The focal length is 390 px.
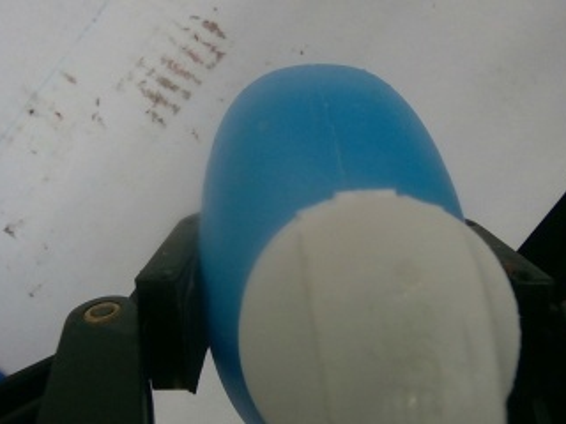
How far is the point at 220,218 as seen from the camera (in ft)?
0.268

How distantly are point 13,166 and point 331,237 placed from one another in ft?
0.841

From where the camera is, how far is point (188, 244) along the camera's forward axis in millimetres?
89

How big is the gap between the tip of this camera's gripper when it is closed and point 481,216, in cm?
17.7

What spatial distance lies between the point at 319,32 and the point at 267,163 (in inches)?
7.56

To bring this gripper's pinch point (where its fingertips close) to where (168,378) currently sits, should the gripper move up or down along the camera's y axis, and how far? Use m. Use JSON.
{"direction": "down", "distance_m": 0.026}

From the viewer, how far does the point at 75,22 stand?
0.239m

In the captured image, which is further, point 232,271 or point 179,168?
point 179,168

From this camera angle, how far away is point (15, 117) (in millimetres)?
241

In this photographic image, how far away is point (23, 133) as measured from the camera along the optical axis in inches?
9.51

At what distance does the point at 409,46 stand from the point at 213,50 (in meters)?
0.124

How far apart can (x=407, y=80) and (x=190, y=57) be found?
0.452ft

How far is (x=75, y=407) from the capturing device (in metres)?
0.051

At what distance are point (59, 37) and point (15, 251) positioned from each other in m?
0.138

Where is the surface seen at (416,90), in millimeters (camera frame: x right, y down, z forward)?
(85, -77, 242)

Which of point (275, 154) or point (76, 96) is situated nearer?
point (275, 154)

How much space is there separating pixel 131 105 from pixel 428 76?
188 mm

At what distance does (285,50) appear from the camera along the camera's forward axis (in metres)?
0.240

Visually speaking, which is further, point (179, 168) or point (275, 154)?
point (179, 168)

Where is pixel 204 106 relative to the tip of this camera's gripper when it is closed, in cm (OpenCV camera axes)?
(-6.0, -7.4, 12.8)

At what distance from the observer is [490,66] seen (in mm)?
242

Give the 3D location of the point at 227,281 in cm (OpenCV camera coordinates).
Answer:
(-1.1, 1.4, 7.6)

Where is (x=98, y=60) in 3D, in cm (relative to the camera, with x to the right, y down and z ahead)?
(-11.6, -9.5, 24.0)

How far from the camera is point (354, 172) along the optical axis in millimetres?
74

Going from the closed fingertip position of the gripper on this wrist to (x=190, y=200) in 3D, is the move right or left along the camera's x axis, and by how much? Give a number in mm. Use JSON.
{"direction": "left", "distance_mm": 69}
